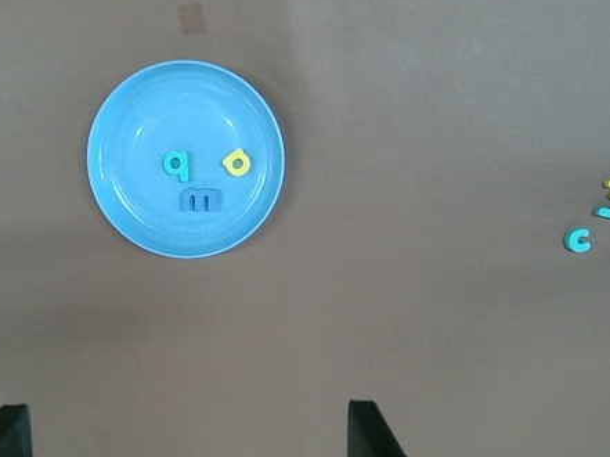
Determine the physical width of the blue plate at 186,155.
a: 198 millimeters b: 106 millimeters
=> a: 198 millimeters
From this vantage point, how far off is the blue plate at 186,155?
a: 1264 millimeters b: 835 millimeters c: 552 millimeters
=> c: 552 millimeters
